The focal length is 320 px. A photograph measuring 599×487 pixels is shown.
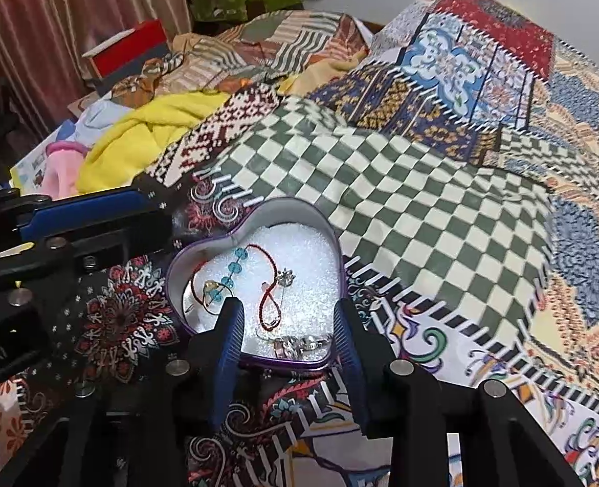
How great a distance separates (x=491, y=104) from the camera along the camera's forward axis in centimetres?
36.6

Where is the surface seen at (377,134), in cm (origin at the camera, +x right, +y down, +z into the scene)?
(6.3, -8.6, 23.6)

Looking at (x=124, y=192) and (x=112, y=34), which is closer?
(x=124, y=192)

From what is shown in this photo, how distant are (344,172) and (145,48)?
3.263ft

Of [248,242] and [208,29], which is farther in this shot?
[208,29]

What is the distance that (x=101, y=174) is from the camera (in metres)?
0.328

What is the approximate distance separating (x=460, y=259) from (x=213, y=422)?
160 mm

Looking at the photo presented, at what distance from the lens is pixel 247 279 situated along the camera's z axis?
0.175 m

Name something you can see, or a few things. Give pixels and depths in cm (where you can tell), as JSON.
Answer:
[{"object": "red box", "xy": [126, 50], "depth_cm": 76.6}, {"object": "heart-shaped tin", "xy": [294, 201], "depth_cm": 18.7}, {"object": "patchwork bedspread", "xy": [422, 209], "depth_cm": 19.5}, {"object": "silver ring", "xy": [300, 343]}, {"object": "gold ring", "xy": [205, 293]}]

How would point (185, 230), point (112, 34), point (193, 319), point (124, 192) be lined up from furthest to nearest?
point (112, 34) → point (185, 230) → point (193, 319) → point (124, 192)

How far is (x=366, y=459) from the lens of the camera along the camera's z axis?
136mm

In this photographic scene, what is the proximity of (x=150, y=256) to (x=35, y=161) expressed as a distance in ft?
2.380

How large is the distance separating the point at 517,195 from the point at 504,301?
0.109m

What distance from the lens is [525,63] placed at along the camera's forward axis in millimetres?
367

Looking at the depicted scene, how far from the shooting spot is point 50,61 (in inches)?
36.81

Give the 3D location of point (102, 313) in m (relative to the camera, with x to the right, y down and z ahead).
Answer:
(-0.151, 0.055, 0.205)

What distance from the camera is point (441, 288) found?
16.4 centimetres

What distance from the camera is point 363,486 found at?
12.8cm
